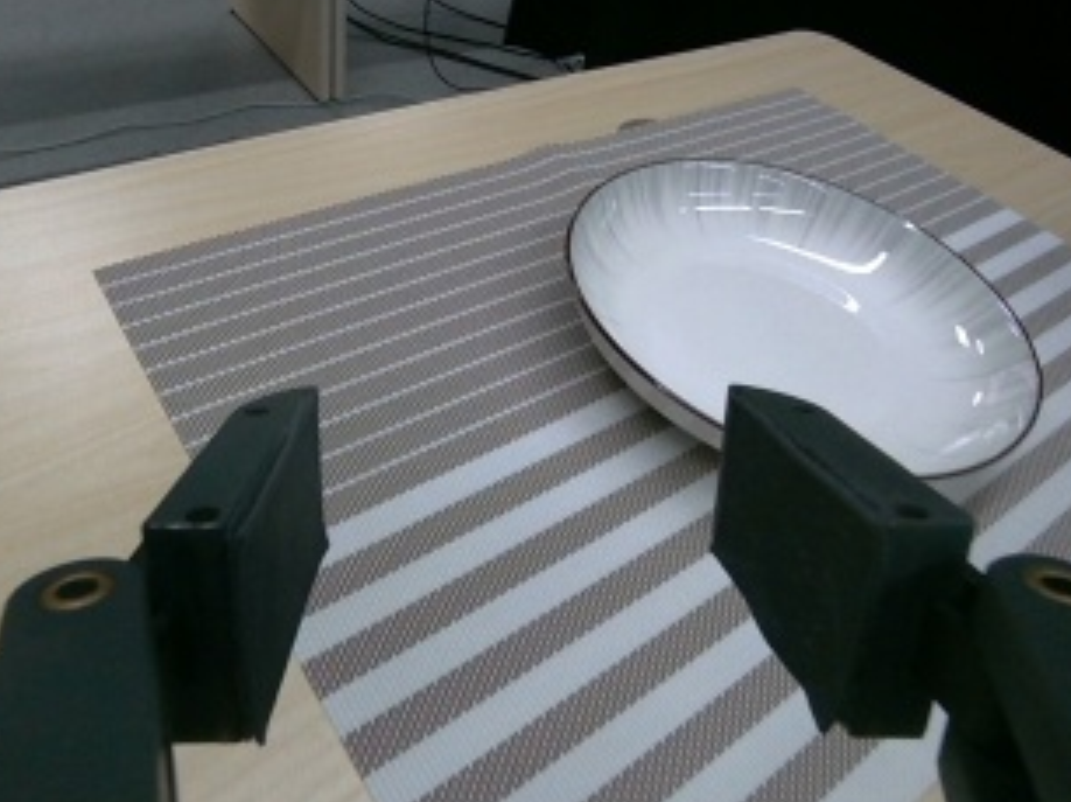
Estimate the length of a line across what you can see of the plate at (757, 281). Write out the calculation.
True size ≈ 17.8 cm
Edge pixels: (572, 282), (1029, 346)
Size in the image = √((1029 - 572)² + (346 - 282)²) = 461 px
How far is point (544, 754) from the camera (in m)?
0.198
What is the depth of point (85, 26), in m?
1.812
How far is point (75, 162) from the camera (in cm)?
143.7
